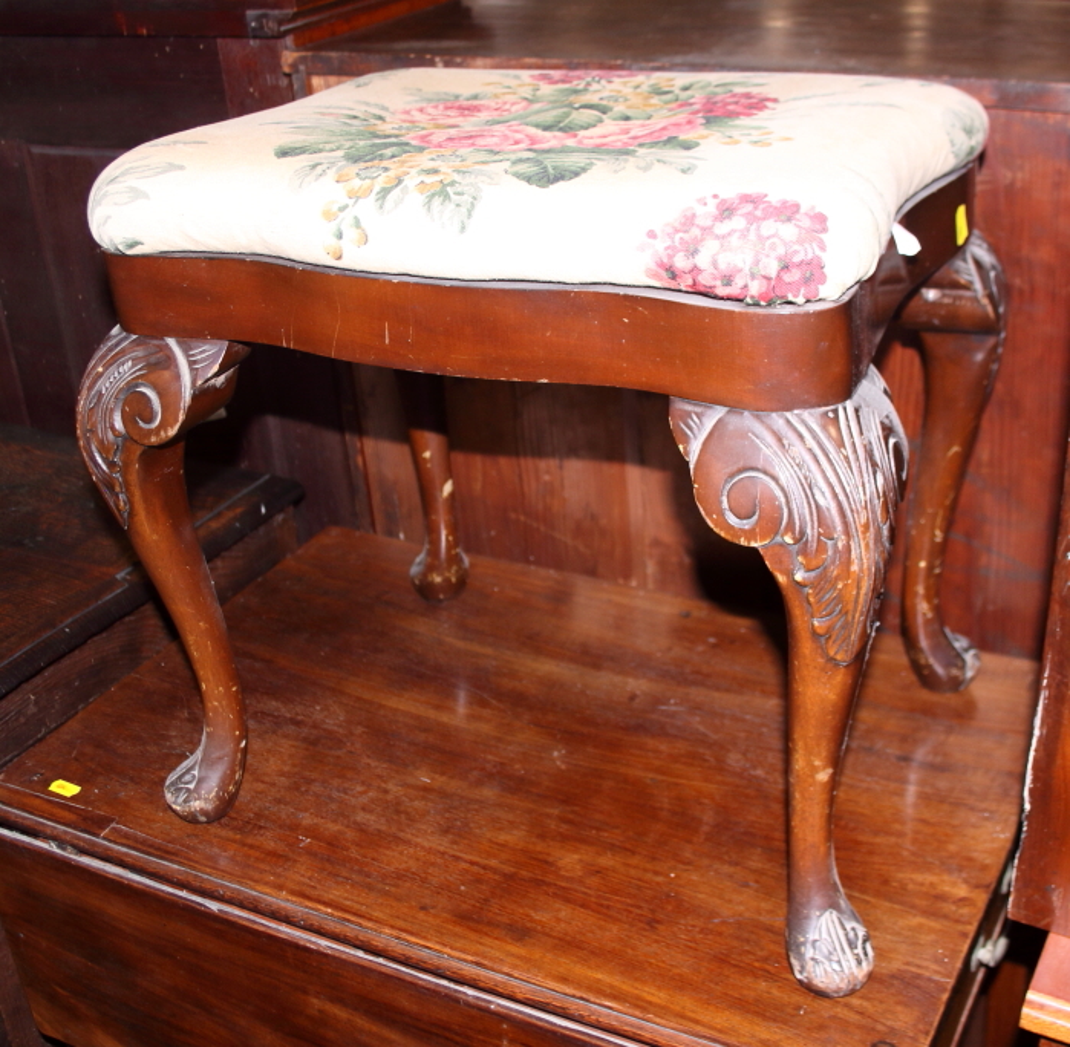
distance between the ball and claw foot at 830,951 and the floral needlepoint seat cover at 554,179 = 55 cm
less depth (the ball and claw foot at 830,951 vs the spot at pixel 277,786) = the ball and claw foot at 830,951
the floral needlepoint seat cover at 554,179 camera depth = 125 cm
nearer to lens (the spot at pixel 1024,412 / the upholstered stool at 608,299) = the upholstered stool at 608,299
